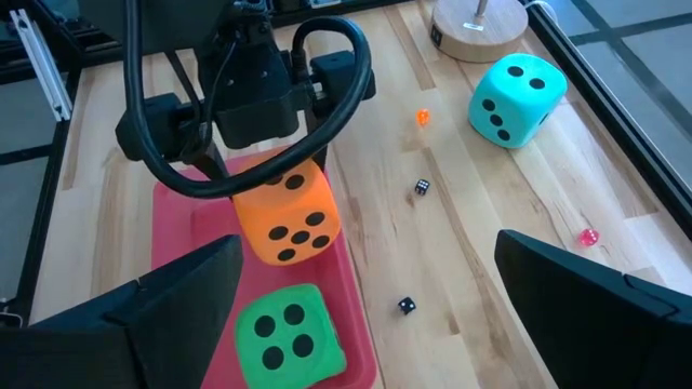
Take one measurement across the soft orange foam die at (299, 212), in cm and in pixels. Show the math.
Actual size ≈ 7.9 cm
Edges: (246, 239), (332, 196)
Size in pixels = sqrt((332 - 246)^2 + (239 - 196)^2) = 96 px
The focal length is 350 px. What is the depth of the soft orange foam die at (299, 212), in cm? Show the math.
Distance = focal length * actual size / size in pixels = 350 * 7.9 / 96 = 28.8 cm
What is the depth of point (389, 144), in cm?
46.5
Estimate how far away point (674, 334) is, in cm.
5.6
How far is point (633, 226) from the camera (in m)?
0.39
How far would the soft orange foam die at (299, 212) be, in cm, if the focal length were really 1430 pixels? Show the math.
Distance = focal length * actual size / size in pixels = 1430 * 7.9 / 96 = 117.7 cm
